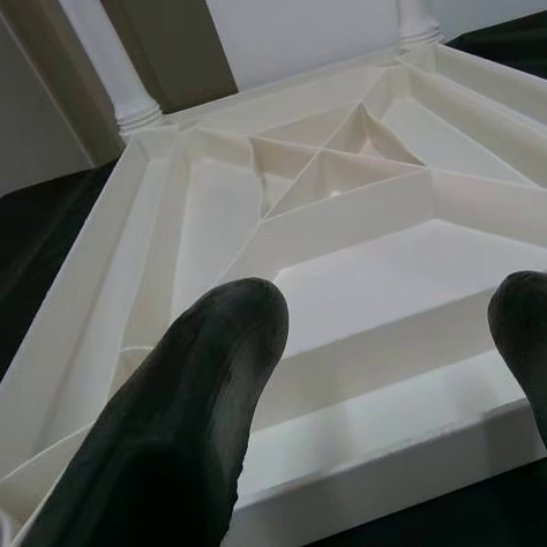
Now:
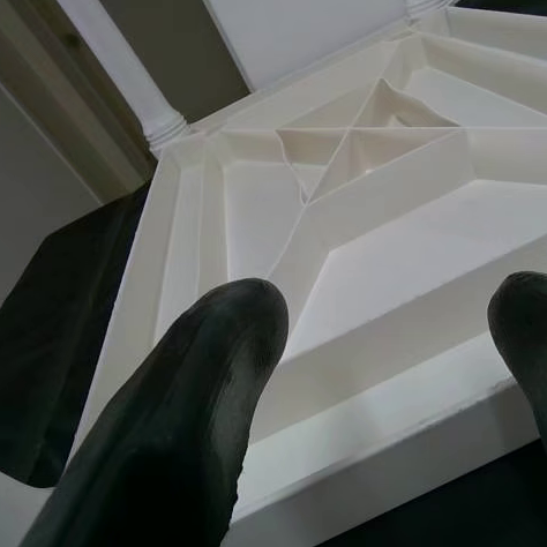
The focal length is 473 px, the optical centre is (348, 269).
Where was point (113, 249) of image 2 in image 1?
[64, 225]
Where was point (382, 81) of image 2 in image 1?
[361, 106]
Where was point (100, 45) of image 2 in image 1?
[85, 15]
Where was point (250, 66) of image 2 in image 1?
[238, 64]
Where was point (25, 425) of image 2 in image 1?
out of view
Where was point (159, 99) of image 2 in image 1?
[138, 81]
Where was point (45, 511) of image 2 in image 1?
on the gripper
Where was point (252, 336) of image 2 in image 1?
on the gripper
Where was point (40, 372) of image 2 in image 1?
out of view
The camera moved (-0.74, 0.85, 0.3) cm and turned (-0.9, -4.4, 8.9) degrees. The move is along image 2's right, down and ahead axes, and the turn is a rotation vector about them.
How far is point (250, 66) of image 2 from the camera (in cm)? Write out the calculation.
In image 1: (238, 64)
Lens distortion: small
Corrected for the turn = (238, 64) rotated by (0.9, 4.4, -8.9) degrees = (245, 75)
Disparity in y = 75 - 66 = 9 px, too small to triangulate
Depth: about 52.1 cm
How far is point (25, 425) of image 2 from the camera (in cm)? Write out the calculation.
In image 1: out of view, so can't triangulate
Depth: about 26.7 cm
